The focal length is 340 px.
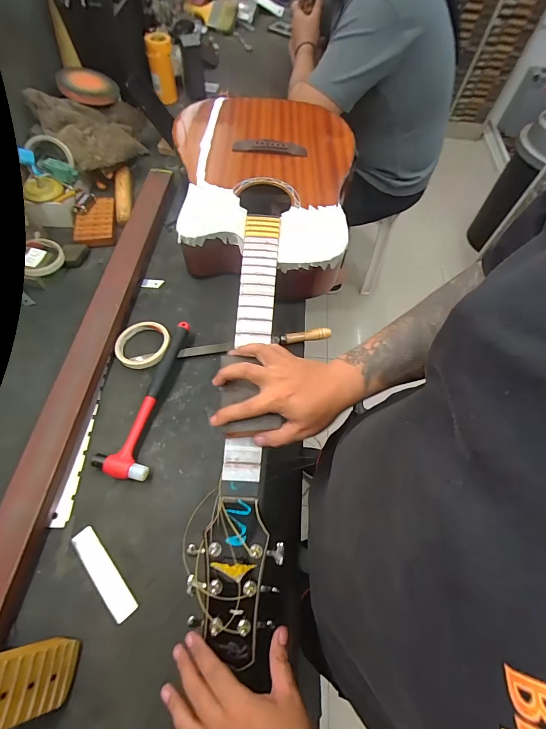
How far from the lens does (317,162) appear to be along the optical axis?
0.908m

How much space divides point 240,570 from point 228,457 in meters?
0.121

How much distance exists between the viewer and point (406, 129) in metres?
1.016

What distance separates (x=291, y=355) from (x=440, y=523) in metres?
0.276

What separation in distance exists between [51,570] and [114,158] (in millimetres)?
759

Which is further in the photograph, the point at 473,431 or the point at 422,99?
the point at 422,99

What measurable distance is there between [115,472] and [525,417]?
0.476m

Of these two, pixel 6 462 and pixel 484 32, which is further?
pixel 484 32

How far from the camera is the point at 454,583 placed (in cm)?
14.3

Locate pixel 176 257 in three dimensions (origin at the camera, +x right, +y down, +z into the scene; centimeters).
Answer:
(-19.9, -22.1, 69.2)

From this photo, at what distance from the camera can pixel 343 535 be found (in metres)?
0.254

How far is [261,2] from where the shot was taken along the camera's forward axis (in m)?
1.272

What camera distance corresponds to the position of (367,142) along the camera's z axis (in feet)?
3.324

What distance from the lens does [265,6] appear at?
50.37 inches

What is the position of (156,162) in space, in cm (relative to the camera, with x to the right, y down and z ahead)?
(-29.1, -50.2, 83.3)

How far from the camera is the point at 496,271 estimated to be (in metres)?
0.211

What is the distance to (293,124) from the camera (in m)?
0.808

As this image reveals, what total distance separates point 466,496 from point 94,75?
40.78 inches

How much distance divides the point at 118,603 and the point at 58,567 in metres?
0.090

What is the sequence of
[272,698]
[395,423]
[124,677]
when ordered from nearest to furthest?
[395,423] → [272,698] → [124,677]

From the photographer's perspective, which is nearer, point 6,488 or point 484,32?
point 6,488

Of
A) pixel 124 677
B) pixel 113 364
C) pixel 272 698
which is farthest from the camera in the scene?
pixel 113 364

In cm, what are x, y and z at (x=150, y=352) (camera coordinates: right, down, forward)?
(-20.7, -2.0, 56.8)
